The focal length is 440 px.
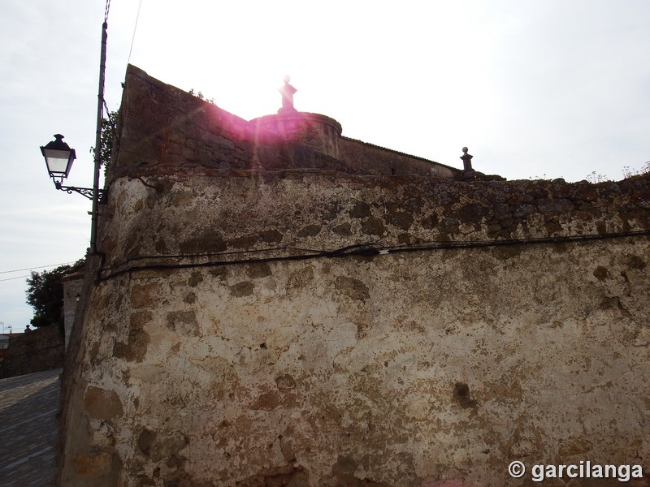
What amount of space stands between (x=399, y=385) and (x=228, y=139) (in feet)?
11.3

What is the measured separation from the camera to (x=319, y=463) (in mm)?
2977

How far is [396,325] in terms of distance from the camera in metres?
3.25

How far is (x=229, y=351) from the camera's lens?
3109 millimetres

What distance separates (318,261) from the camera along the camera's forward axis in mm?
3318

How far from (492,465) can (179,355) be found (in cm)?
233

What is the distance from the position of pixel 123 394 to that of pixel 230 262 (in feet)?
3.78

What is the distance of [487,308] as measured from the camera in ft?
10.9

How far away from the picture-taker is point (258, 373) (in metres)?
3.10

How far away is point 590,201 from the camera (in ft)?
11.8

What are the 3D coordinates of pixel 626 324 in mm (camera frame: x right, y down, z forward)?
(2341, 629, 3387)

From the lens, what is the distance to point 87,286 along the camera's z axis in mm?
3963

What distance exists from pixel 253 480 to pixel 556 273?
2719 millimetres

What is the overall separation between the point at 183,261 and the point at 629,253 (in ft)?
11.5

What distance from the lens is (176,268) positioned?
10.5 ft

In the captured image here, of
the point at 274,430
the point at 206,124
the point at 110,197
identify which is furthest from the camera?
the point at 206,124

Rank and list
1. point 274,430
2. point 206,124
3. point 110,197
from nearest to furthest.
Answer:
point 274,430 → point 110,197 → point 206,124

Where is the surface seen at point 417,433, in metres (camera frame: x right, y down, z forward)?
(0.65, 1.33, 3.06)

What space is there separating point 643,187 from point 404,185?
2.03 m

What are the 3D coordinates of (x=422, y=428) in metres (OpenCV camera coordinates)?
(0.69, 1.30, 3.07)

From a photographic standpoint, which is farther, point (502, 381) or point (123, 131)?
point (123, 131)

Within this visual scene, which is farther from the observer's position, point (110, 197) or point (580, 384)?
point (110, 197)

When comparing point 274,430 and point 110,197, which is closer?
point 274,430
